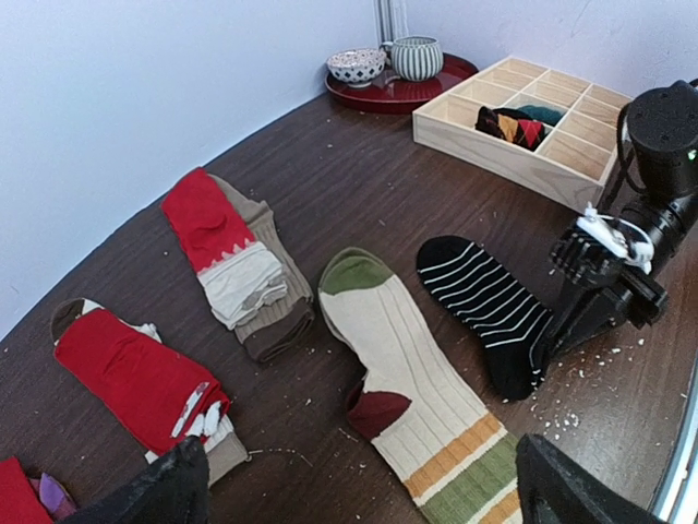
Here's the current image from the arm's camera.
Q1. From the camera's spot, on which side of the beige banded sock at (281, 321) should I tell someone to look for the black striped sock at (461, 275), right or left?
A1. right

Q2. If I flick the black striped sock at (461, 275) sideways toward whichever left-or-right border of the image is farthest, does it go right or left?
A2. left

